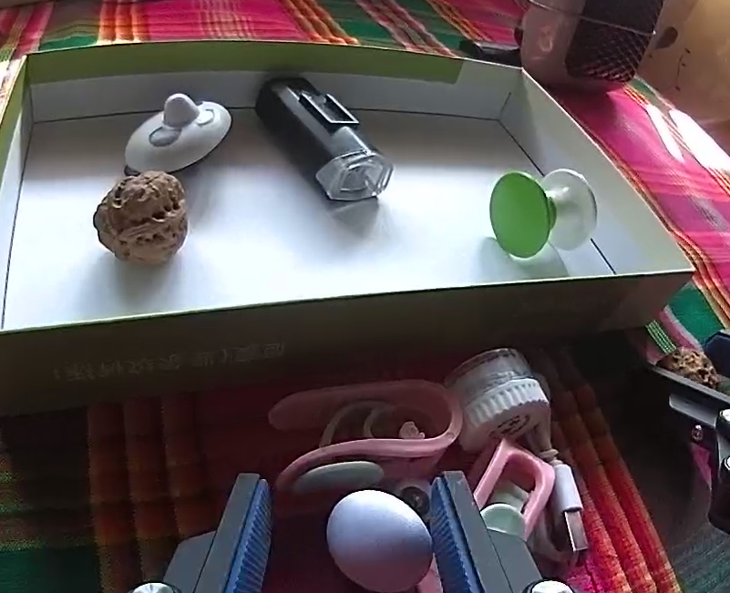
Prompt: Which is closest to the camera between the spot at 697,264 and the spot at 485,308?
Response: The spot at 485,308

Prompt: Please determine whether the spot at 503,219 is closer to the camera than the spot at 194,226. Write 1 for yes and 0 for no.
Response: 0

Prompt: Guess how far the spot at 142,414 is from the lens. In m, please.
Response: 0.137 m

